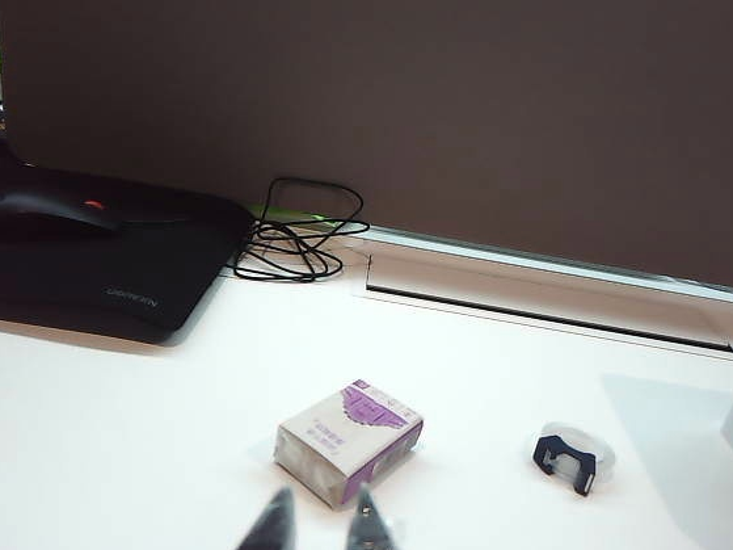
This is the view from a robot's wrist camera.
**Question:** Is the purple box at (x=349, y=440) farther from the camera than the spot at pixel (x=342, y=296), or is it the other way around?
**Answer:** the spot at pixel (x=342, y=296)

**Question:** Is the spot at pixel (x=712, y=271) farther from the camera than the spot at pixel (x=435, y=319), or is it the other way around?
**Answer:** the spot at pixel (x=712, y=271)

**Question:** Is the spot at pixel (x=681, y=271) farther from the camera than the spot at pixel (x=289, y=411), or is it the other way around?
**Answer:** the spot at pixel (x=681, y=271)

